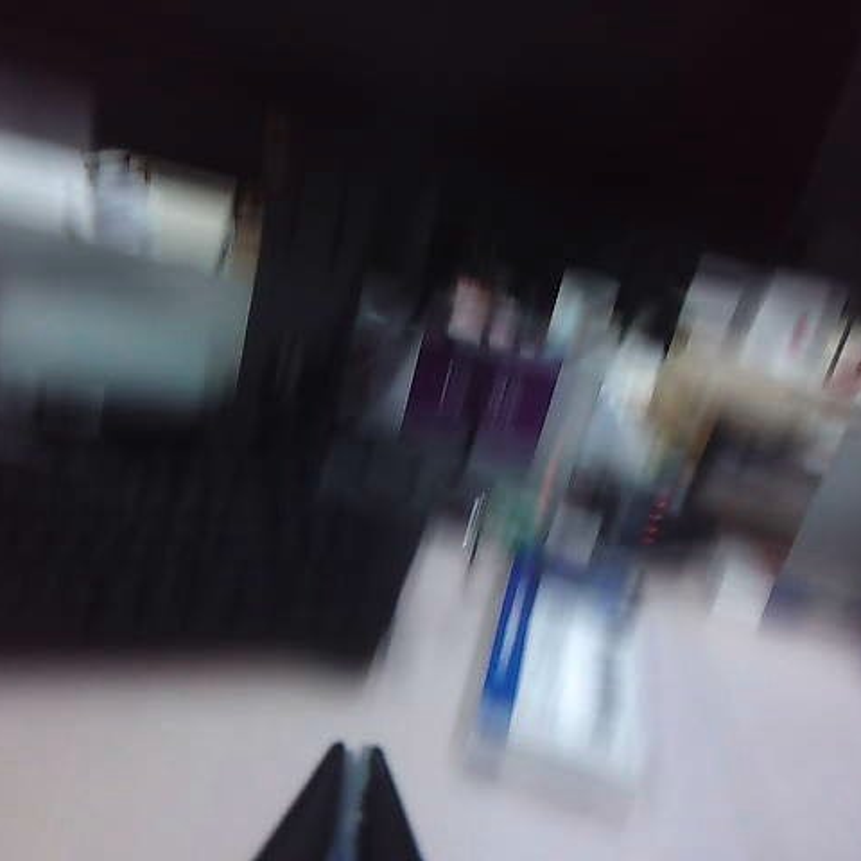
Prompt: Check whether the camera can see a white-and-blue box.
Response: Yep

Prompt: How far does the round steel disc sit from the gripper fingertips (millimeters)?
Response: I can't tell, because I don't see any round steel disc.

